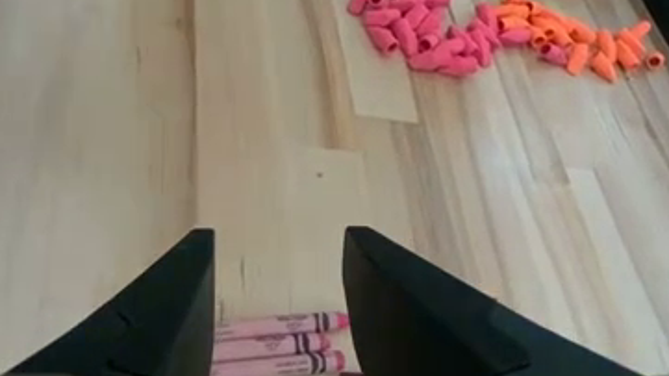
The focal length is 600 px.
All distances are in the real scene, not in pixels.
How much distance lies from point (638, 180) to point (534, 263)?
0.394 ft

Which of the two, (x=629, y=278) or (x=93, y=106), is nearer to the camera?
(x=93, y=106)

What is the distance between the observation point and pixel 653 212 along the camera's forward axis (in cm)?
40.8

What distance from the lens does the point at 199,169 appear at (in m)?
0.288

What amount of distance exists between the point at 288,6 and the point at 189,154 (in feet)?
0.435

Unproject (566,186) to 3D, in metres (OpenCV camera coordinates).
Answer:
(0.136, -0.002, 0.389)

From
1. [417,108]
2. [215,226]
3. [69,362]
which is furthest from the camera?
[417,108]

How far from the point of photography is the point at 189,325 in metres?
0.073

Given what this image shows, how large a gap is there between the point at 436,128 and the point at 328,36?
0.281ft

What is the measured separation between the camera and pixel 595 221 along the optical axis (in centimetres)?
38.4

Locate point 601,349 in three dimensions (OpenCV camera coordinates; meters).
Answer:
(0.133, 0.081, 0.338)

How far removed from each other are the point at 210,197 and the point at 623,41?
35.4 centimetres

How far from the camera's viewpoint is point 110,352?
60mm

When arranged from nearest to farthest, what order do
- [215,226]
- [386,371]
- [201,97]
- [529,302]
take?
[386,371] → [215,226] → [201,97] → [529,302]

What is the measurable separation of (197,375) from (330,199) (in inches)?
9.09

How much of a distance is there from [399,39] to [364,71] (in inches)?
1.52

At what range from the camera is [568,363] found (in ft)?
0.219

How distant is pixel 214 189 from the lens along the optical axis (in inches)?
11.27

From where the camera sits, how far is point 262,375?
248 millimetres

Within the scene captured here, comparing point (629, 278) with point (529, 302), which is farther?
point (629, 278)

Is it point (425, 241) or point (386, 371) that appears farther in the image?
point (425, 241)

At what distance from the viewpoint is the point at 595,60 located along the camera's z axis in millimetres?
460

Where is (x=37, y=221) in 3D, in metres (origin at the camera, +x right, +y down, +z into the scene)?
(-0.127, 0.015, 0.242)
